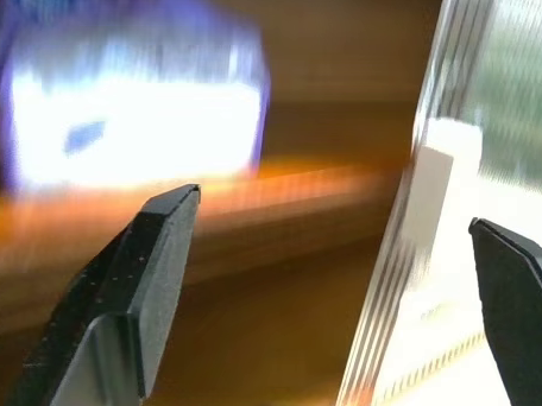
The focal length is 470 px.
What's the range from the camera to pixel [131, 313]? 73 millimeters
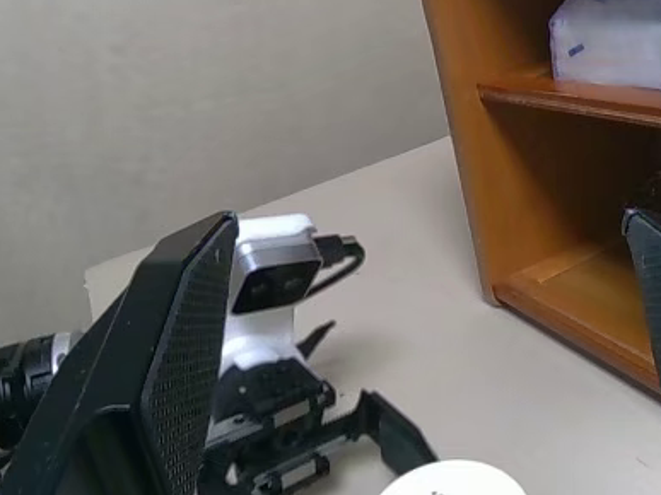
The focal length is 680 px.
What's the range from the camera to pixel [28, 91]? 835 millimeters
